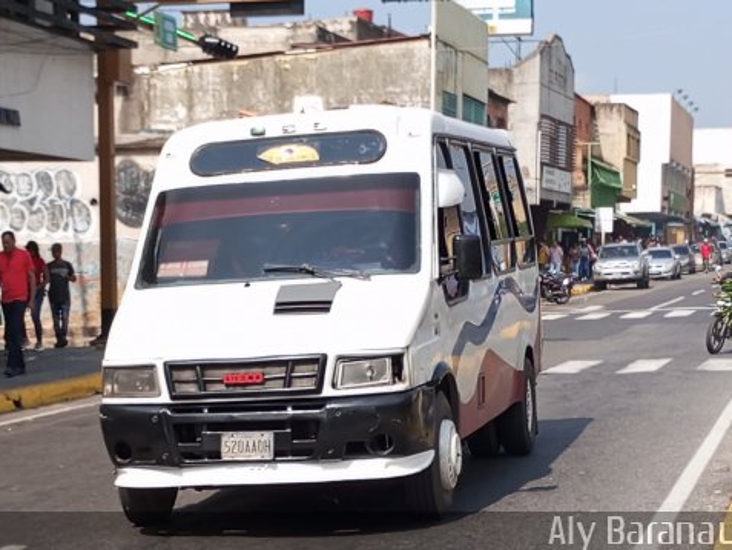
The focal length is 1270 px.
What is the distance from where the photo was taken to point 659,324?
88.3 ft

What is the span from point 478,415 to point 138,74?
36258 mm

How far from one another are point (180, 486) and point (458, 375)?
1.96 meters

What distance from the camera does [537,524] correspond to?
754 cm

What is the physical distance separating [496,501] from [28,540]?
2954 mm

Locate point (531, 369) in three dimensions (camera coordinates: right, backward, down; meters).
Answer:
(1.40, -10.79, 0.80)

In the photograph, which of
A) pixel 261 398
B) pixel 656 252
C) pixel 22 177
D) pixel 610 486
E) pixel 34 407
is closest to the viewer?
pixel 261 398

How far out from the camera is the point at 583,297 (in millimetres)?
43164

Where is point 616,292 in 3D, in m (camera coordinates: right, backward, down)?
(9.12, -46.56, 0.64)

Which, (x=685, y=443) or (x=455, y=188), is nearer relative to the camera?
(x=455, y=188)

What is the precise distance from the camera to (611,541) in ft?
23.2

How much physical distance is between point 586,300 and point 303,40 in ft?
48.8

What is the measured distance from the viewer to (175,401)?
23.2 feet

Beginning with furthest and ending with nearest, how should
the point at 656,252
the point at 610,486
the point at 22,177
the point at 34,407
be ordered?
the point at 656,252 → the point at 22,177 → the point at 34,407 → the point at 610,486

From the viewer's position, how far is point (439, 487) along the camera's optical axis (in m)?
7.38

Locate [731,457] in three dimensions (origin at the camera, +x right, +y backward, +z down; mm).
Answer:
(2809, -9849, 1399)

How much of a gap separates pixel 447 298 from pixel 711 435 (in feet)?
13.6

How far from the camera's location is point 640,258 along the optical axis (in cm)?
4876

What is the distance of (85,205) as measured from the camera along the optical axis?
1415 inches

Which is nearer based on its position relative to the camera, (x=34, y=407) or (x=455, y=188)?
(x=455, y=188)

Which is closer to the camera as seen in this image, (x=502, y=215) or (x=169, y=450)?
(x=169, y=450)

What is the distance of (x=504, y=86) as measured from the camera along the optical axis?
5632 centimetres

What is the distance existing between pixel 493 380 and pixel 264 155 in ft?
7.78
